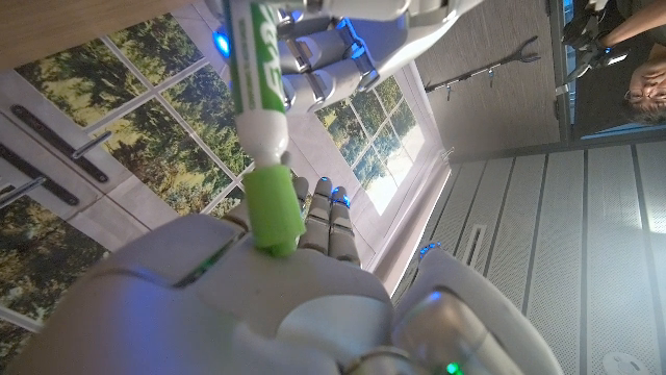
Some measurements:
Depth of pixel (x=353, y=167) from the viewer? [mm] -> Somewhere near 733 mm.
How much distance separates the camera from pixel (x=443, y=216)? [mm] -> Looks like 1779 mm.
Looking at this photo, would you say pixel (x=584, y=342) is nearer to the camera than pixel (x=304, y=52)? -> no
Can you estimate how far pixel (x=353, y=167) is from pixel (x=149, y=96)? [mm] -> Somewhere around 507 mm.
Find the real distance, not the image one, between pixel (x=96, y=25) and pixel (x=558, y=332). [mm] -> The distance is about 1734 mm.
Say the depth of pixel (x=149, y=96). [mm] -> I'd say 407 mm.
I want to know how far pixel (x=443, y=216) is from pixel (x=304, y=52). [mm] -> 1858 mm or so.
